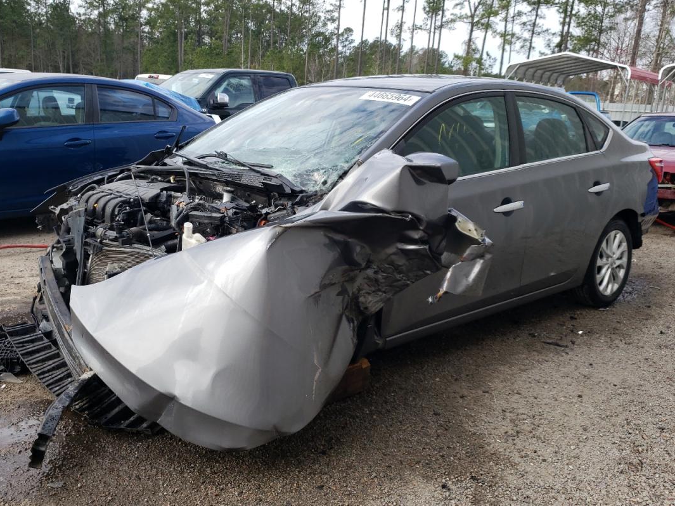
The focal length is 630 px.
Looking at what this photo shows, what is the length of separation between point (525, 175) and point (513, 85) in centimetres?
67

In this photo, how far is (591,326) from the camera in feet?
15.4

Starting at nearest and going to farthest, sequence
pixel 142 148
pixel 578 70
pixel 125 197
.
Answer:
pixel 125 197
pixel 142 148
pixel 578 70

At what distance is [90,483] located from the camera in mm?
2468

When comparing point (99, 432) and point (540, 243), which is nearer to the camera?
point (99, 432)

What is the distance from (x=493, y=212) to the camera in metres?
3.64

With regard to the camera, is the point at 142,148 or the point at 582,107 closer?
the point at 582,107

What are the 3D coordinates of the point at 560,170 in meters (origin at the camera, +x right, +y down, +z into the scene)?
(1.46, -0.54, 4.21)

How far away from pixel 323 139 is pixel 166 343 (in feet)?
5.54

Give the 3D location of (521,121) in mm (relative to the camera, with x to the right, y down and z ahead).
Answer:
(1171, -838, 4093)

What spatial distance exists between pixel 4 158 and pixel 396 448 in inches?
195

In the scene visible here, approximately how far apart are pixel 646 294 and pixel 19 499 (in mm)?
5104

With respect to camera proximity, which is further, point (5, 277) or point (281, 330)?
point (5, 277)

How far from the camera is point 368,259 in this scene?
2.57 meters

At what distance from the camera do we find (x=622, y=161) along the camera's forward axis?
4.77m

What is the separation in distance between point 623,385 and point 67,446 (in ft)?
9.95

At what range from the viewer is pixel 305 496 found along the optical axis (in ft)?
8.27

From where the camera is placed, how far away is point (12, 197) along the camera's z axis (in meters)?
6.07

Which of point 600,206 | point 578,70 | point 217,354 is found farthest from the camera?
point 578,70

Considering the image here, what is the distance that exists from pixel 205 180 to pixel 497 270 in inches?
70.1

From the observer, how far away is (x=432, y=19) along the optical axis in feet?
146

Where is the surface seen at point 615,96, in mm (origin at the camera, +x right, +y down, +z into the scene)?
(9608, -5422, 22462)

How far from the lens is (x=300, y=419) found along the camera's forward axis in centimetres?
246
